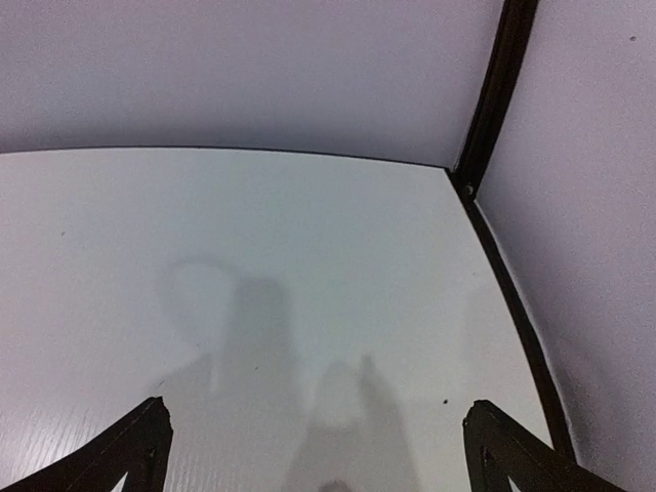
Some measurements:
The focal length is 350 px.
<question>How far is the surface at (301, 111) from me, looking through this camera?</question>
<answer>I'd estimate 40.9 cm.</answer>
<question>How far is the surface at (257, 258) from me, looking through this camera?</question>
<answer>I'd estimate 27.4 cm.</answer>
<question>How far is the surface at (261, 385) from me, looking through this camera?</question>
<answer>I'd estimate 19.4 cm.</answer>
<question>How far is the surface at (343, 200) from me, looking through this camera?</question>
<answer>I'd estimate 34.6 cm.</answer>
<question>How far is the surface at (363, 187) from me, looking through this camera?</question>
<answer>I'd estimate 36.8 cm.</answer>
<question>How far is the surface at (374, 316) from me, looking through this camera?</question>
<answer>I'd estimate 24.1 cm.</answer>
